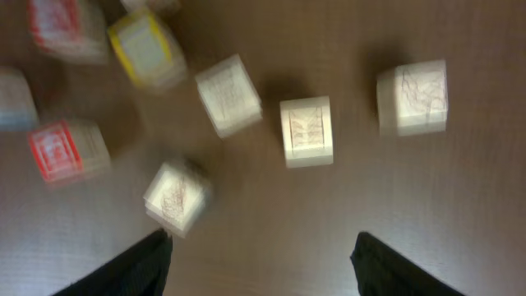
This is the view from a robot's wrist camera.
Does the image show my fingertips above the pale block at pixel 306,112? no
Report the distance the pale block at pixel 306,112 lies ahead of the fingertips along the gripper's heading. ~0.085 metres
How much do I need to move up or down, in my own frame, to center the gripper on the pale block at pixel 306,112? 0.023 metres up
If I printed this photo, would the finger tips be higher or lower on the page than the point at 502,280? higher
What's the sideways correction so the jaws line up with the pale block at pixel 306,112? 0.027 metres right
